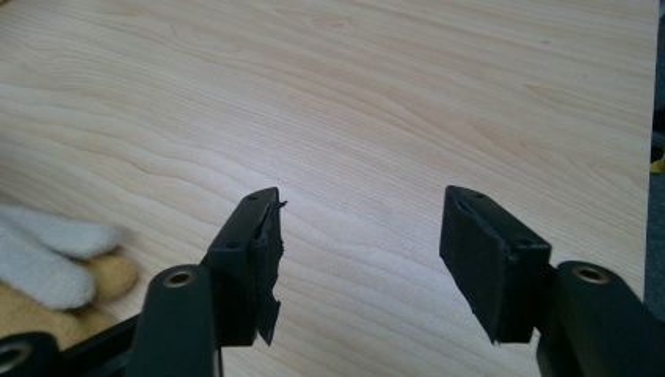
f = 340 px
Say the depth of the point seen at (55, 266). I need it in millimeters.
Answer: I'd say 163 mm.
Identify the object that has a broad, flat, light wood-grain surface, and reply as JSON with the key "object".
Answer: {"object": "table"}
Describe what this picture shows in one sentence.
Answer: A gripper's two black fingers are held open over a light wood-grain table, with grey and tan work gloves partly visible at the lower left.
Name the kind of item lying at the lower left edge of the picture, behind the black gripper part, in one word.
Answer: glove
